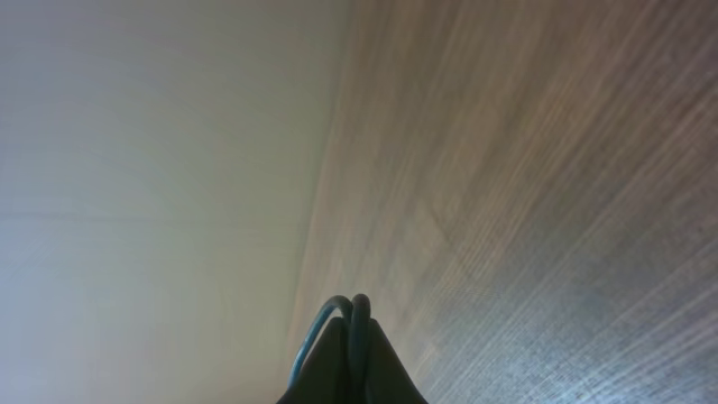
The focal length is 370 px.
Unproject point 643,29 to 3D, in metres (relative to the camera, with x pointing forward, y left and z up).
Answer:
(0.141, -0.113, 0.067)

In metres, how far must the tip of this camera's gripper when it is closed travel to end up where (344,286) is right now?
0.38

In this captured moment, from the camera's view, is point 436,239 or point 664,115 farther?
point 436,239

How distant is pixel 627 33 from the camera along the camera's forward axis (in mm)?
146

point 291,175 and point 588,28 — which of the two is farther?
point 291,175

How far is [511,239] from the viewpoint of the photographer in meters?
0.20

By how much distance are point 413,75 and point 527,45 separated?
12.7cm

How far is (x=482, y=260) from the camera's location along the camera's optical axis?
226 millimetres

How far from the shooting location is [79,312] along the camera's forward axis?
0.67 metres

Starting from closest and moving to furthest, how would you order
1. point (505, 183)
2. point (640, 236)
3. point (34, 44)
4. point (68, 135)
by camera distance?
point (640, 236) < point (505, 183) < point (34, 44) < point (68, 135)

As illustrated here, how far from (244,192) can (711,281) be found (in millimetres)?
577

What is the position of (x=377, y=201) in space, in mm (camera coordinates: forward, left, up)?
(381, -23, 0)

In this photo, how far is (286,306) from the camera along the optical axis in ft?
2.60

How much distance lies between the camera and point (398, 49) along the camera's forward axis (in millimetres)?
337

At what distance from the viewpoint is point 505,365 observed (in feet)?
0.68

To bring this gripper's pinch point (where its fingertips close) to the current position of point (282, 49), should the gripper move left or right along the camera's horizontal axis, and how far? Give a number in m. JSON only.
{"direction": "left", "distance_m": 0.100}

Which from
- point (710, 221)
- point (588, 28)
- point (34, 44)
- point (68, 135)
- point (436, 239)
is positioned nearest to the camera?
point (710, 221)

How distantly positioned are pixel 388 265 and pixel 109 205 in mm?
472

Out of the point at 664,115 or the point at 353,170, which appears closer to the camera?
the point at 664,115

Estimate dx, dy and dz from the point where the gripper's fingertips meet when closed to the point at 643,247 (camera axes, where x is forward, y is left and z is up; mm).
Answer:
(45, -112, 17)

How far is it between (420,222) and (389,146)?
0.300 ft

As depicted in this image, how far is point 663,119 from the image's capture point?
13.4 centimetres

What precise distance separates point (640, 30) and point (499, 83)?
77 millimetres

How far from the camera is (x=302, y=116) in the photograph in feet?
1.82

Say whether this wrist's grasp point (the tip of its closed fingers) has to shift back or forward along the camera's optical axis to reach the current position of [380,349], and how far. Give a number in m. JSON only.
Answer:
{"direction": "back", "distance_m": 0.023}

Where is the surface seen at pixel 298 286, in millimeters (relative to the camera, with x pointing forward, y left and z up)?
(746, 116, -175)

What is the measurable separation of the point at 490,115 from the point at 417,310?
165mm
